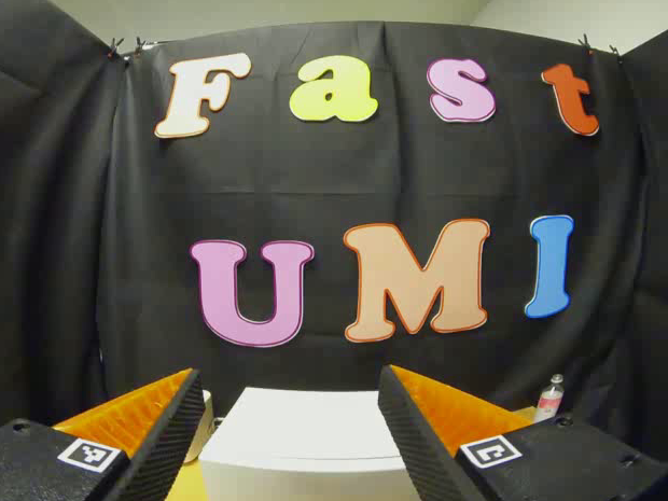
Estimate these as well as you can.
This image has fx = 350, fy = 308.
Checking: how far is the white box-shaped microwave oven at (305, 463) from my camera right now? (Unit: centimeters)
37.1 centimeters.
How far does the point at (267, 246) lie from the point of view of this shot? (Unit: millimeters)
786 millimeters.
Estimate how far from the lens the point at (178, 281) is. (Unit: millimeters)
793 millimeters.
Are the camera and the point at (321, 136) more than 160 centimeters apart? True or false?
False.
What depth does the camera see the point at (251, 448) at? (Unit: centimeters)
40.0 centimeters.
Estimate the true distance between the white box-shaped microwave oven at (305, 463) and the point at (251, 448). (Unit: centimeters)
8.2 centimeters.
